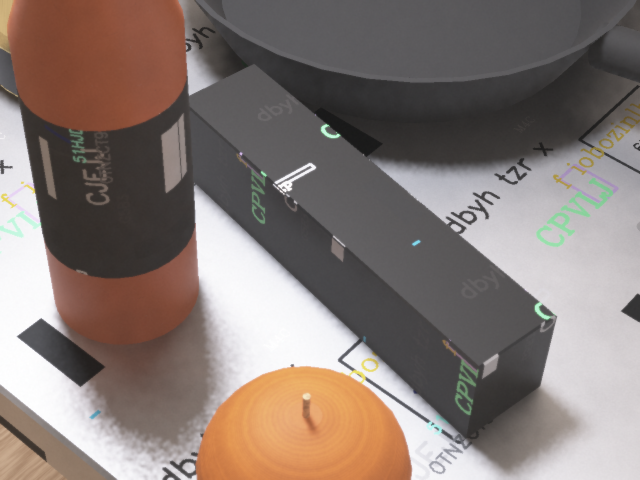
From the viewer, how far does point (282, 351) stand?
54.1cm

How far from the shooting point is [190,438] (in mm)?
511

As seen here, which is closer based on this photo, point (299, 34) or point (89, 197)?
point (89, 197)

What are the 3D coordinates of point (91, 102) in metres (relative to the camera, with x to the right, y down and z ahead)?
(-0.076, -0.046, 0.448)

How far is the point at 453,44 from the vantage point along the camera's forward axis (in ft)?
2.21

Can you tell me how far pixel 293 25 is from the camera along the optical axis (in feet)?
2.23

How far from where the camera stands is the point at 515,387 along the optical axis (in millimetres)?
516

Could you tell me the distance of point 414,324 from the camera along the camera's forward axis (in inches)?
19.86

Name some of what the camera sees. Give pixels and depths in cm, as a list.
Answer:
- box [369,250]: 52.0 cm

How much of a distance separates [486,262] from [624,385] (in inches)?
3.03

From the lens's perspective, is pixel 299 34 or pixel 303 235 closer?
pixel 303 235

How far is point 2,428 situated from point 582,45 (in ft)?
3.87

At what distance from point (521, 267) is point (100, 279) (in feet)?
0.59

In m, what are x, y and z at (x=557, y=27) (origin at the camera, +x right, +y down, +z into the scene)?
(0.120, -0.108, 0.684)

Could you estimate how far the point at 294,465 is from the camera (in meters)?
0.43

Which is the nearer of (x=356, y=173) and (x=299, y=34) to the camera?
(x=356, y=173)

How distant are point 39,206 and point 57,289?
1.70 inches

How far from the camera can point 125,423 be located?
0.52 meters
